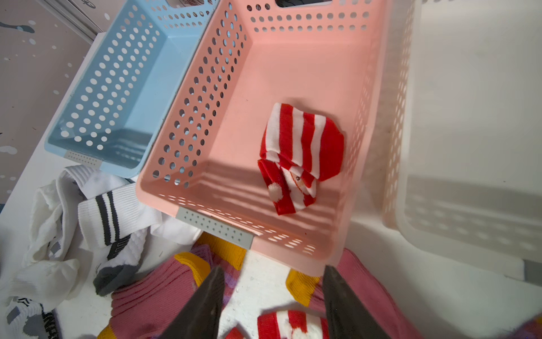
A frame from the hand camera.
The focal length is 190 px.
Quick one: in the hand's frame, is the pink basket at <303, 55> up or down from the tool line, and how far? up by 0.101m
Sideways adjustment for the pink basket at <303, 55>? right by 0.046m
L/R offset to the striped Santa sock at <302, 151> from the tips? right by 0.031m
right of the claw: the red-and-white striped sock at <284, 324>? yes
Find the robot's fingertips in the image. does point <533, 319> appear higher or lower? lower
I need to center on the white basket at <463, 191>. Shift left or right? right
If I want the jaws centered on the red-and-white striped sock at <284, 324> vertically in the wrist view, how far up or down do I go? down by 0.132m
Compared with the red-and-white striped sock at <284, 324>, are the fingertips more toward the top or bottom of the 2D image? top
